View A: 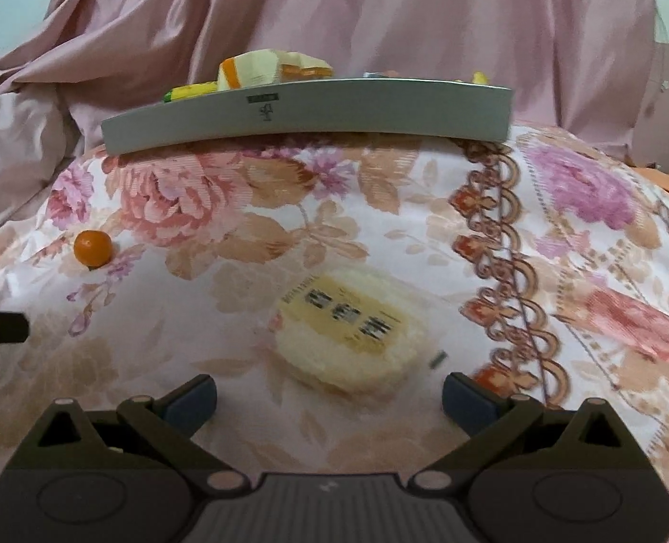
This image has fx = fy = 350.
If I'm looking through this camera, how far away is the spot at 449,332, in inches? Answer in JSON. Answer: {"result_in": 6.7}
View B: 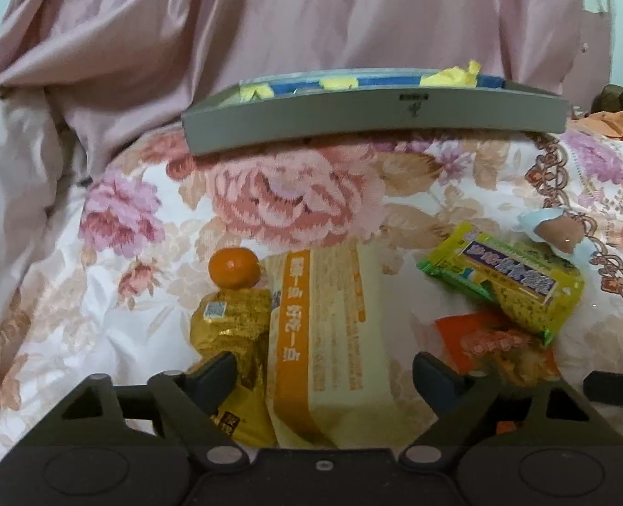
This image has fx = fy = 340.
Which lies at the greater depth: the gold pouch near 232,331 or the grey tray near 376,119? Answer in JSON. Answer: {"result": "grey tray"}
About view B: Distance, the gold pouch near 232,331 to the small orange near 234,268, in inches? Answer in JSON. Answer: {"result_in": 1.9}
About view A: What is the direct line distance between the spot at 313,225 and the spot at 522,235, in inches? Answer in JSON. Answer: {"result_in": 5.9}
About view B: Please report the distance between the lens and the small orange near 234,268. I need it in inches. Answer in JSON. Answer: {"result_in": 9.0}
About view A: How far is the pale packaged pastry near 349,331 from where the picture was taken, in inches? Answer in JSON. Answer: {"result_in": 5.9}
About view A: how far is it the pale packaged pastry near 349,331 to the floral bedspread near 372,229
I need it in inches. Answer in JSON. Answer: {"result_in": 4.4}
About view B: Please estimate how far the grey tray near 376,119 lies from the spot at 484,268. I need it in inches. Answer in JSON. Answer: {"result_in": 5.4}
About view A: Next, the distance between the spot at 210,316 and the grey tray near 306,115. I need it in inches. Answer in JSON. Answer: {"result_in": 5.7}
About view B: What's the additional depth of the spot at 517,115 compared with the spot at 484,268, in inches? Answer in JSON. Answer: {"result_in": 1.3}
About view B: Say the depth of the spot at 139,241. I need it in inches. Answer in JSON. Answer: {"result_in": 11.0}
